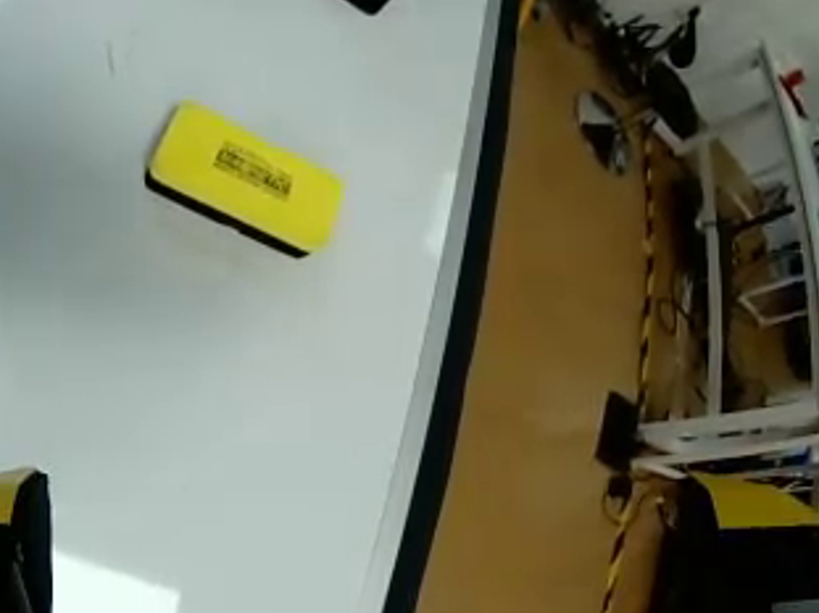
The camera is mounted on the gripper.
(1) From where this photo was taken, how far away is the yellow eraser seen at (211, 167)?
Options: 29.3 cm | 10.4 cm | 17.5 cm
Solution: 29.3 cm
(2) Roughly how long would you say the yellow eraser seen at (211, 167) is?
Options: 52.4 cm | 10.9 cm | 5.0 cm | 23.9 cm
Solution: 10.9 cm
